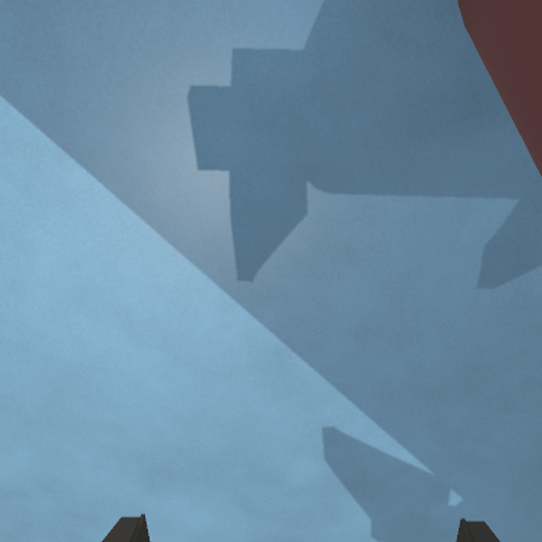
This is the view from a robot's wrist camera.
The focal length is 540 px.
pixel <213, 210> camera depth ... 153 millimetres
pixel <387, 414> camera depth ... 190 millimetres
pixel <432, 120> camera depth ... 134 millimetres
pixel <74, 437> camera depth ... 210 millimetres
